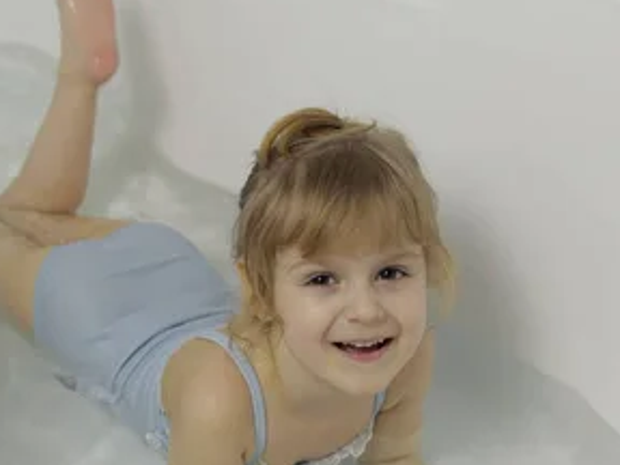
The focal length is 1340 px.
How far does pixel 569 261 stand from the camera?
113 cm

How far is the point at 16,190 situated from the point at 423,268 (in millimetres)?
488

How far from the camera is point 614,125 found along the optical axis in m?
1.08

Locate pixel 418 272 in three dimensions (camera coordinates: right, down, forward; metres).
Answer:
(0.08, 0.03, 0.95)

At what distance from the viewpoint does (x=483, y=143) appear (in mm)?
1148

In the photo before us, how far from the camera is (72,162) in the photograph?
4.18 ft

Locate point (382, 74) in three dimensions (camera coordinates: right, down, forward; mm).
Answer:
(63, -139, 1190)

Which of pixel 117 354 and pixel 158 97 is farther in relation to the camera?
pixel 158 97

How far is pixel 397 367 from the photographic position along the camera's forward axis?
94cm

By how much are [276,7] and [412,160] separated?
1.05 feet

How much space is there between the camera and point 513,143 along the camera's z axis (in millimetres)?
1131

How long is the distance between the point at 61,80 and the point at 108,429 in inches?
13.6

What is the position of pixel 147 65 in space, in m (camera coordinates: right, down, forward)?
(-0.17, -0.17, 1.37)

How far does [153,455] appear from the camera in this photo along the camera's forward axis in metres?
1.15

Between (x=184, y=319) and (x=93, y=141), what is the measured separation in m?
0.31

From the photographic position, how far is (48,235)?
1248 millimetres

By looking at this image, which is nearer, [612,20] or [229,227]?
[612,20]

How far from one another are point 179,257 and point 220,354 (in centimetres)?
20

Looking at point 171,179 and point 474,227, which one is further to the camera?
point 171,179

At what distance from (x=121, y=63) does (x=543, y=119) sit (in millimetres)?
490

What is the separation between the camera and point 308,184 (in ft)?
3.03
